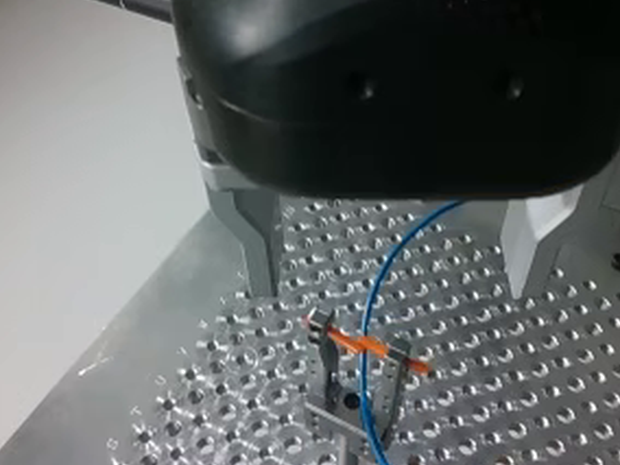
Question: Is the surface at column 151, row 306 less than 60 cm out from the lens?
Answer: yes

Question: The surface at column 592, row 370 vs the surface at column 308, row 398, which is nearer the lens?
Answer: the surface at column 308, row 398

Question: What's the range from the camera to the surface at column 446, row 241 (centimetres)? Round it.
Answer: approx. 42 cm

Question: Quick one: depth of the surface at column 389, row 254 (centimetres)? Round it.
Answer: approx. 41 cm

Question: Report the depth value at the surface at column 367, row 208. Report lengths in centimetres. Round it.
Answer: approx. 44 cm

